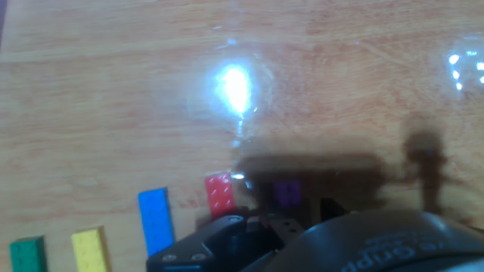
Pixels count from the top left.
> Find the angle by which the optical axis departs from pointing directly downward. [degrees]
1
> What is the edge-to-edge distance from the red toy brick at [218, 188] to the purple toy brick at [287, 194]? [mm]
27
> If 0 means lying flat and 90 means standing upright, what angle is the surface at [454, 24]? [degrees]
0
